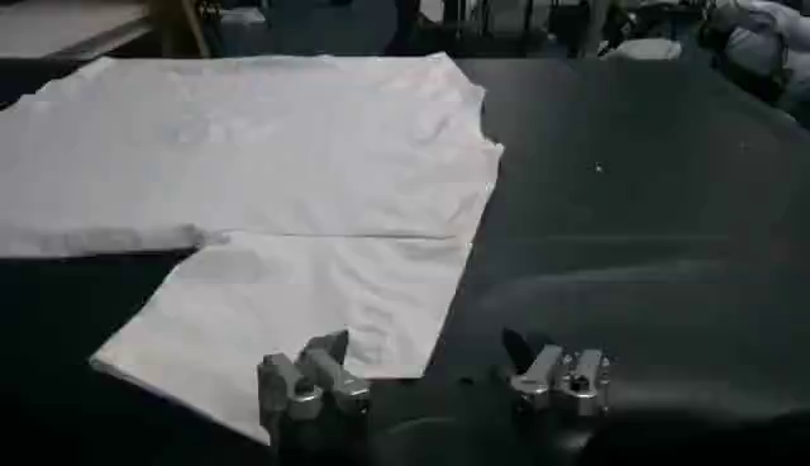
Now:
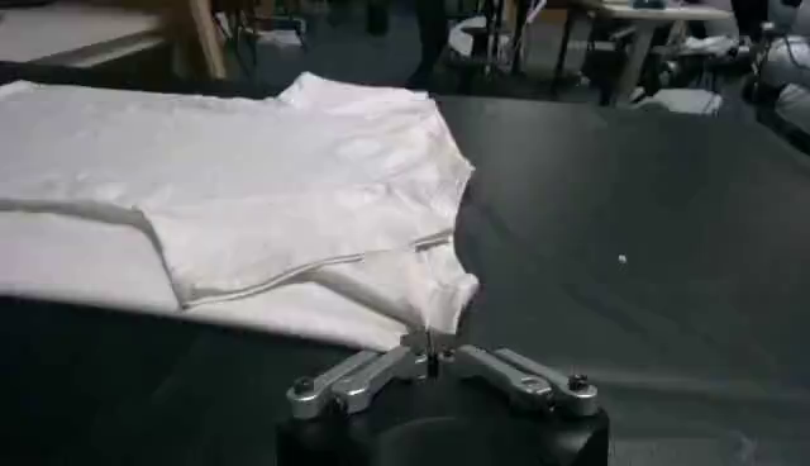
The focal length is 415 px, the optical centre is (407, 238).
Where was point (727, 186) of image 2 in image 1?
[677, 118]
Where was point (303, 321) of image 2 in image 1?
[389, 225]
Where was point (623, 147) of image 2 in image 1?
[595, 94]
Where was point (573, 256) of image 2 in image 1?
[566, 174]
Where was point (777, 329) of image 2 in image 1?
[707, 207]
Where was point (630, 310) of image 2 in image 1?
[609, 204]
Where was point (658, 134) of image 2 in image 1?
[623, 81]
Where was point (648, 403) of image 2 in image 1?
[624, 254]
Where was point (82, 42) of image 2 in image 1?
[83, 34]
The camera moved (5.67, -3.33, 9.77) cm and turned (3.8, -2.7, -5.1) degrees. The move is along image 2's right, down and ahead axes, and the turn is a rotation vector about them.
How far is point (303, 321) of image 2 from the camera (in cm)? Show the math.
Same point in image 1: (389, 225)
Lens distortion: small
Without the rotation = (389, 225) rotated by (-3.8, 2.7, 5.1) degrees = (409, 252)
Parallax in x = 409 - 303 = 106 px
Pixels from centre = 409 - 407 = 2 px
Depth = (focal length * move right - pixels from centre * move ahead) / parallax = (415 * 5.67 - 2 * 9.77) / 106 = (2353.05 - 19.54) / 106 = 2333.51 / 106 = 22.0 cm
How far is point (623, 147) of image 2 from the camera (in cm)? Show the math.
Same point in image 1: (595, 94)
Lens distortion: small
Without the rotation = (595, 94) rotated by (-3.8, 2.7, 5.1) degrees = (626, 139)
Parallax in y = 139 - 147 = -8 px, too small to triangulate
Depth: about 45.1 cm
